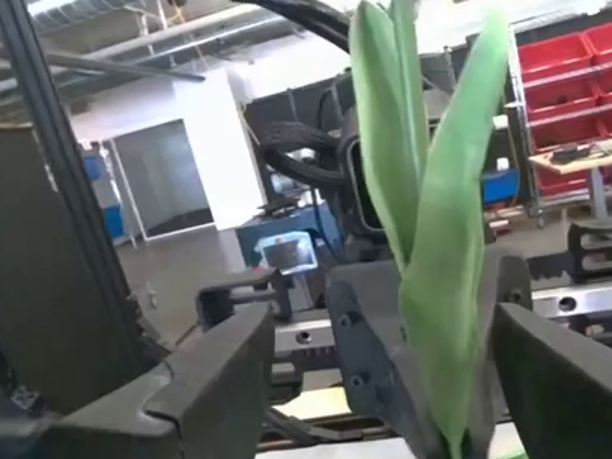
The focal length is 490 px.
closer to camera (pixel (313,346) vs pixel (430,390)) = pixel (430,390)
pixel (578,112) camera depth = 140.2 in
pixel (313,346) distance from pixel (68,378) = 114.7 in
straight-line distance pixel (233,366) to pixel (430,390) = 2.1 in
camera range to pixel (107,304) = 27.4 in
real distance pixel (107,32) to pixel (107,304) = 187.9 in
